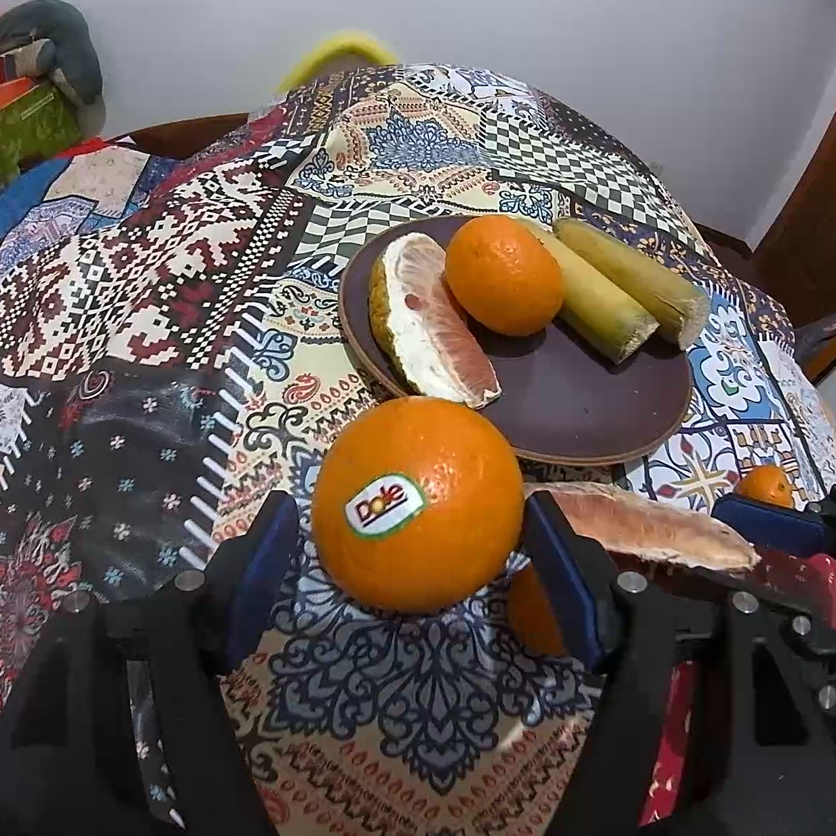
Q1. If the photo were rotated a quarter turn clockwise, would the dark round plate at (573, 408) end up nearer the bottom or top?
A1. bottom

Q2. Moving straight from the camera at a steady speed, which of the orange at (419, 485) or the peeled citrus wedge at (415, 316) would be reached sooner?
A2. the orange

